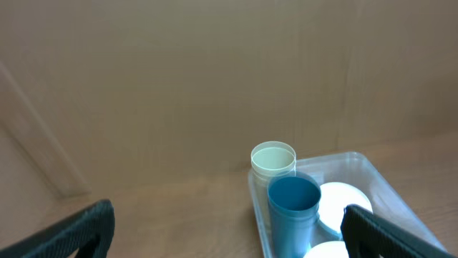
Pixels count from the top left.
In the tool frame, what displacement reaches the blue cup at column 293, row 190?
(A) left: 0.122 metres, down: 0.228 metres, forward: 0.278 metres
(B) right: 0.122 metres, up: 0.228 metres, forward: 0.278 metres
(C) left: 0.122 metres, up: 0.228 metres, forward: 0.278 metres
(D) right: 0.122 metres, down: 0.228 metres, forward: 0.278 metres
(D) right: 0.122 metres, down: 0.228 metres, forward: 0.278 metres
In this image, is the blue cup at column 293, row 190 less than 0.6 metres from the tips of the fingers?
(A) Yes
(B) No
(A) Yes
